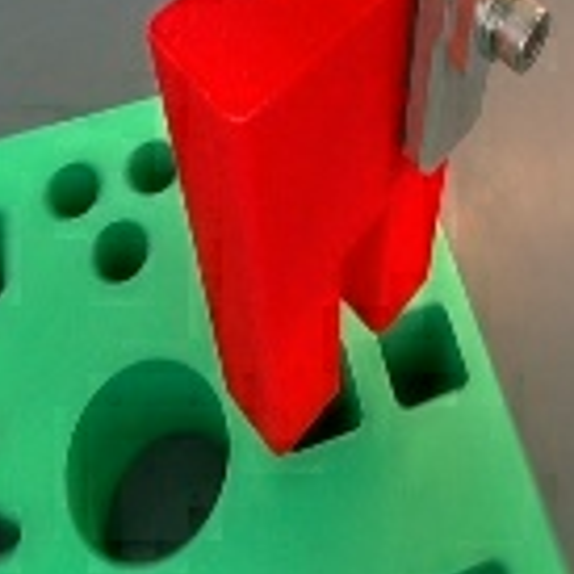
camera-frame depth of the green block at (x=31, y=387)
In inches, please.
The green block at (x=31, y=387) appears at a camera distance of 9.2 in.
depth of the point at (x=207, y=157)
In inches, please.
The point at (x=207, y=157) appears at a camera distance of 4.5 in.
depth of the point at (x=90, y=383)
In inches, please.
The point at (x=90, y=383) appears at a camera distance of 9.1 in.
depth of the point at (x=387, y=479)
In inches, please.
The point at (x=387, y=479) appears at a camera distance of 8.4 in.
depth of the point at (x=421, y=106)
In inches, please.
The point at (x=421, y=106) appears at a camera distance of 4.9 in.
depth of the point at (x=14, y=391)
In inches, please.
The point at (x=14, y=391) appears at a camera distance of 9.1 in.
